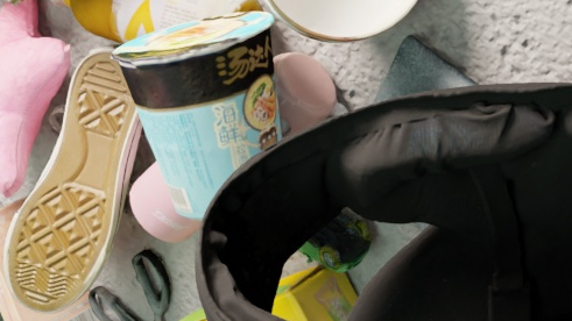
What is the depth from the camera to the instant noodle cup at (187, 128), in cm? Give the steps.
Edges: (131, 39), (203, 216)
Actual span across the view ≈ 12.9 cm
Span in the image = √((203 - 131)² + (216 - 39)²) = 191 px
Focal length ≈ 1070 px
Depth = focal length · actual span / span in the image = 1070 · 12.9 / 191 = 72.3 cm
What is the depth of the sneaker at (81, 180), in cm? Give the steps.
Edges: (120, 67), (25, 305)
Actual span across the view ≈ 22.0 cm
Span in the image = √((120 - 25)² + (305 - 67)²) = 256 px
Depth = focal length · actual span / span in the image = 1070 · 22.0 / 256 = 92.0 cm
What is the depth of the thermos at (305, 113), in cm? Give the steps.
Edges: (141, 228), (324, 68)
Actual span across the view ≈ 18.8 cm
Span in the image = √((324 - 141)² + (228 - 68)²) = 243 px
Depth = focal length · actual span / span in the image = 1070 · 18.8 / 243 = 82.8 cm
